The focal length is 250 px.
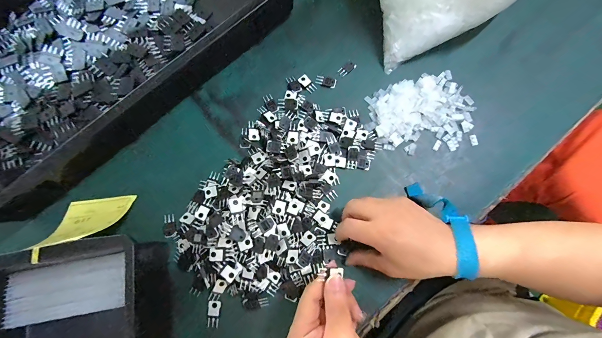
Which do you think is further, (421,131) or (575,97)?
(575,97)

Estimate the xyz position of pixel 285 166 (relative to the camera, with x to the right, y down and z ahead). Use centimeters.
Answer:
(-2.1, -0.3, 33.7)

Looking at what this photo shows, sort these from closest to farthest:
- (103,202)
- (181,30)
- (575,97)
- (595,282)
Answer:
(595,282), (103,202), (181,30), (575,97)

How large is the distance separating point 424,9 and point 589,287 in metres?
0.38

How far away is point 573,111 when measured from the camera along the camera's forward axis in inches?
35.05

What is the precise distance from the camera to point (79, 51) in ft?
1.34

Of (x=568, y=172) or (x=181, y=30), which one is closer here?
(x=181, y=30)

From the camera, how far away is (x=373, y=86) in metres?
0.41

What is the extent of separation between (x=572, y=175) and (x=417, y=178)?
91.9 cm

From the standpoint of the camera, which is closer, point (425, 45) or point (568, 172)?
point (425, 45)

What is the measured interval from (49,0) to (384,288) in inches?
28.05

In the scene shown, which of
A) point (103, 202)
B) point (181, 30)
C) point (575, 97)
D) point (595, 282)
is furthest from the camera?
point (575, 97)

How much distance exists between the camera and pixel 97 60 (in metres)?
0.40

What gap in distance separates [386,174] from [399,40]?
0.20 metres

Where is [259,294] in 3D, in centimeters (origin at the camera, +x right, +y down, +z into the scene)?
(-5.2, 15.6, 31.6)

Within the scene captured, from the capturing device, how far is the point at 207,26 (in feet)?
1.36

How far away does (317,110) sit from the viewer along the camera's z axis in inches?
14.86

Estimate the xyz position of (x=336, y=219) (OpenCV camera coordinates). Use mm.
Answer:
(48, 69, 344)

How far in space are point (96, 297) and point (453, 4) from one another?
0.59 m

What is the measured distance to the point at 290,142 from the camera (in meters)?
0.35

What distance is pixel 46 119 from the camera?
0.38m

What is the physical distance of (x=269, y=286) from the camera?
0.32 m

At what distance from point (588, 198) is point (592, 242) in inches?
36.39
